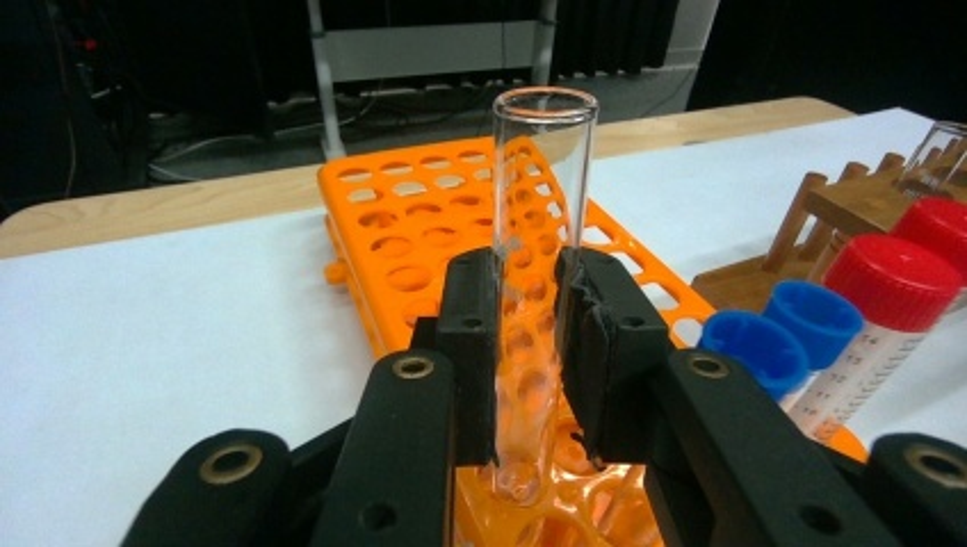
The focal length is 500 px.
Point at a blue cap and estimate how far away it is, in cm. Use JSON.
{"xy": [746, 336], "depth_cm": 8.3}
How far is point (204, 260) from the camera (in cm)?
27.3
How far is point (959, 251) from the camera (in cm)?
10.2
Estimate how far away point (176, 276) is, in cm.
26.2
